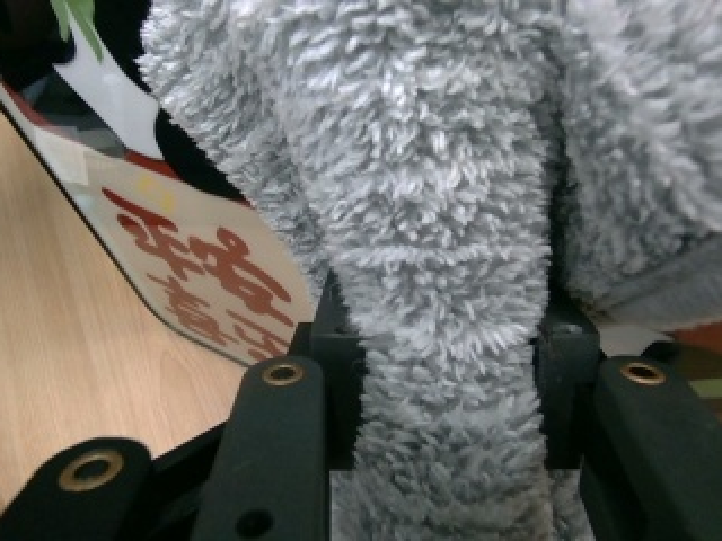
(1) how far away is point x=508, y=262 from the cloth located at x=447, y=226
Answer in cm.
Solution: 1
(2) Judging from the image, how far is point x=526, y=95 from point x=111, y=361? Answer in cm.
Solution: 33
(3) Measure the straight-line distance from point x=502, y=188 to point x=116, y=192. Answer in cm.
Solution: 18
